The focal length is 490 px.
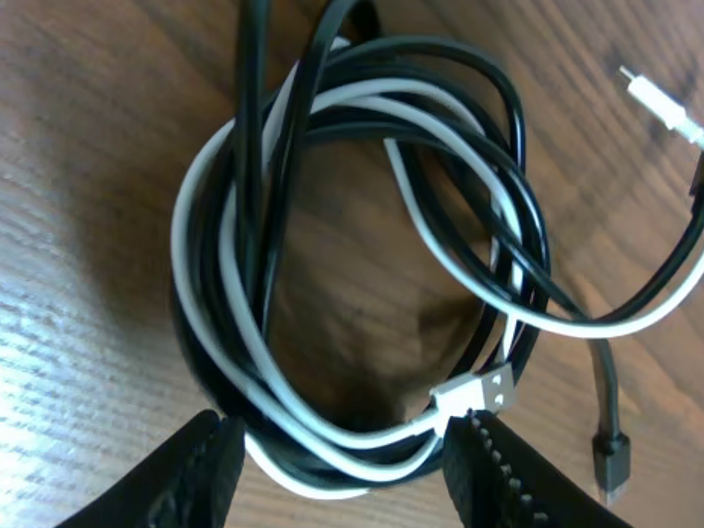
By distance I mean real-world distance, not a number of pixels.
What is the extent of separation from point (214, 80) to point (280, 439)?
0.083m

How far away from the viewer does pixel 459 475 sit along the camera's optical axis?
97 millimetres

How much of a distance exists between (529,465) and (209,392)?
67 millimetres

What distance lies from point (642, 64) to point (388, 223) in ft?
0.364

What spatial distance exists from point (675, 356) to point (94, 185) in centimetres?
24.7

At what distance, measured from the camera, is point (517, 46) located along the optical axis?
0.474ft

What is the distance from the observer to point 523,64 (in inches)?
5.79

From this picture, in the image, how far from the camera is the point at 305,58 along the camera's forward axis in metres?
0.104

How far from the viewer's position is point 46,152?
100 mm

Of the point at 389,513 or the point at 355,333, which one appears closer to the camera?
the point at 355,333

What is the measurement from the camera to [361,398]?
152mm

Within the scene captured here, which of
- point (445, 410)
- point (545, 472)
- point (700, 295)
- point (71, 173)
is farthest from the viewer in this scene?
point (700, 295)

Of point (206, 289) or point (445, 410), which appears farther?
point (445, 410)

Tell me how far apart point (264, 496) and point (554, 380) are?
11.8 centimetres

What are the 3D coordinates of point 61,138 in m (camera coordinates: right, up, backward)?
(-0.060, 0.026, -0.100)

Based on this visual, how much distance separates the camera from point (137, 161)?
108 millimetres

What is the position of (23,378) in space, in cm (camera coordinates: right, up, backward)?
(-7.4, -2.6, -10.8)

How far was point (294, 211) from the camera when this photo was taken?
0.127 metres

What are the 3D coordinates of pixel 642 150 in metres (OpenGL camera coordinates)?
(0.107, 0.042, -0.181)

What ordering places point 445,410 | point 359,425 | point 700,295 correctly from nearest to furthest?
point 445,410
point 359,425
point 700,295

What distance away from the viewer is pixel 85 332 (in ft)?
0.367

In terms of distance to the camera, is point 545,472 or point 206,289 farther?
point 206,289

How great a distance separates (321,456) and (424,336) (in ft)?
0.190
